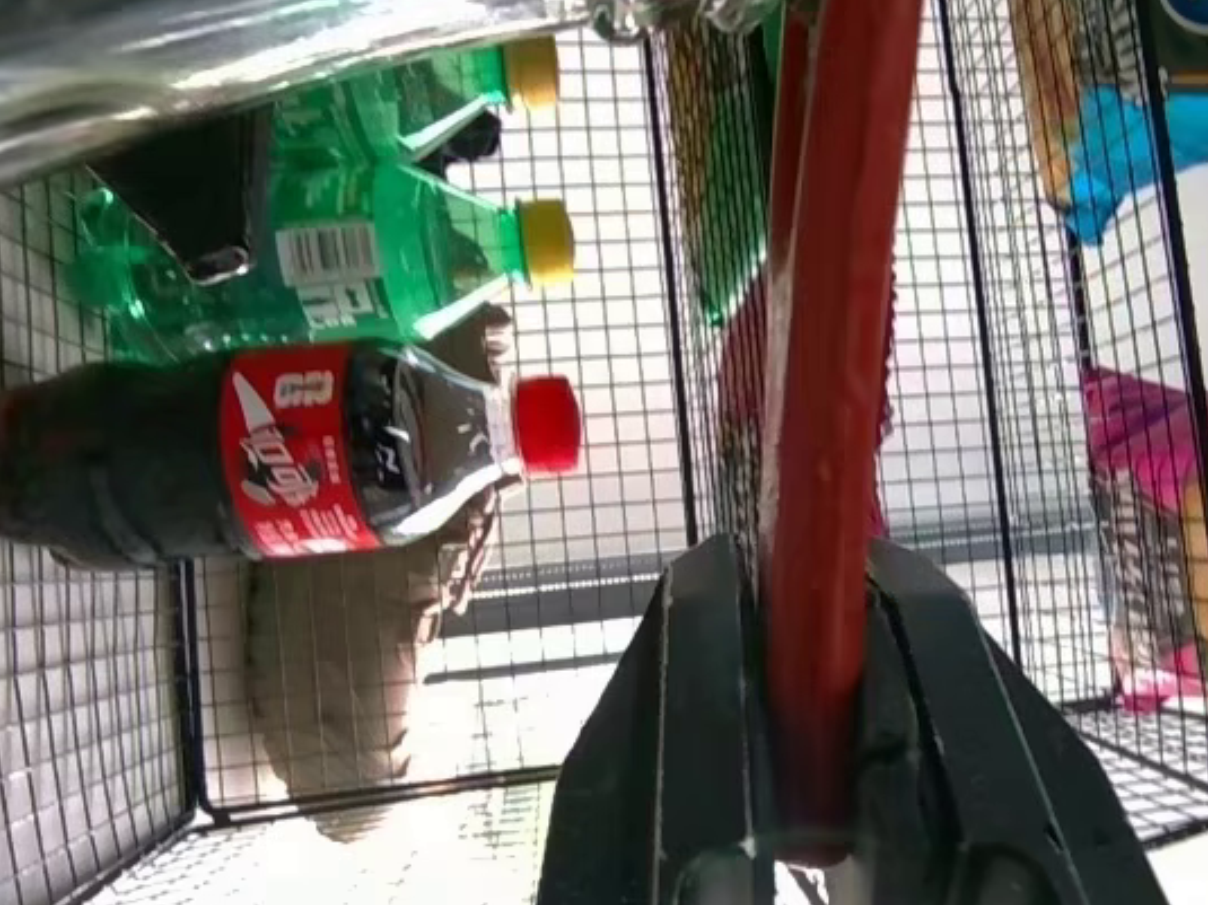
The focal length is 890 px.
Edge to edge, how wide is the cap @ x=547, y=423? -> Around 1.9 cm, I'd say.
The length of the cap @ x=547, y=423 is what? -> Roughly 2.7 cm.
